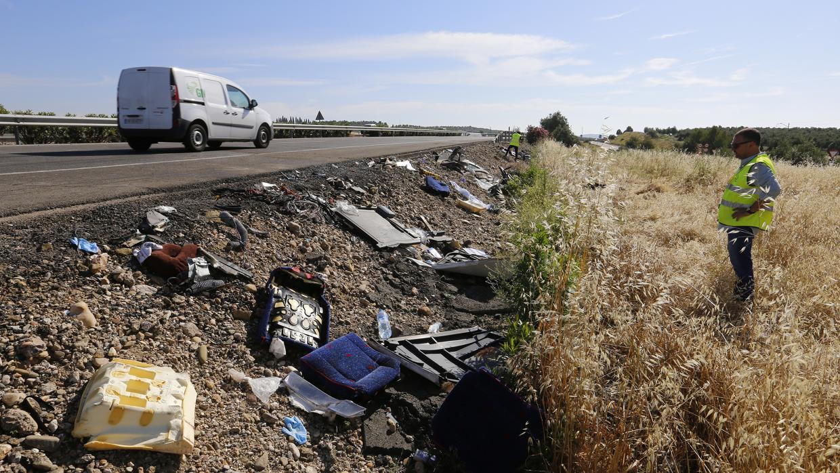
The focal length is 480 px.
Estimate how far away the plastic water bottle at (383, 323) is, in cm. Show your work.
Edges: (382, 308), (385, 340)
True span ≈ 32.5 cm
Span in the image = sqrt((385 - 382)^2 + (340 - 308)^2) = 32 px
Distance from the camera = focal length * true span / span in the image = 480 * 32.5 / 32 = 487.5 cm
